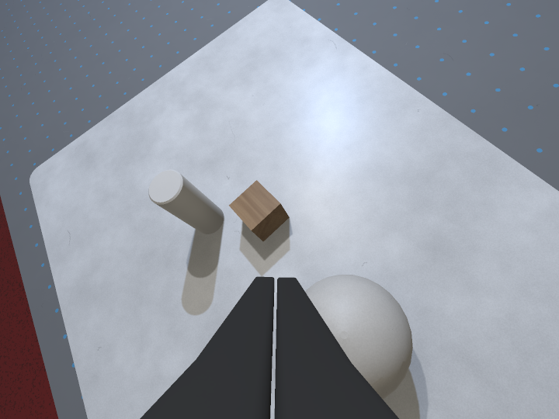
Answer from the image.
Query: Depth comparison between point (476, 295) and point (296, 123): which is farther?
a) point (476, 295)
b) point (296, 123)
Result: b) point (296, 123)
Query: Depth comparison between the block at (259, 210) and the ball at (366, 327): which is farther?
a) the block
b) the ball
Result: a) the block
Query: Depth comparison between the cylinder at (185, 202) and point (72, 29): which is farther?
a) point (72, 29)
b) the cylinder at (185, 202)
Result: a) point (72, 29)
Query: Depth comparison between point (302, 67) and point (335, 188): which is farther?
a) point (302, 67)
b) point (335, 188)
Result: a) point (302, 67)
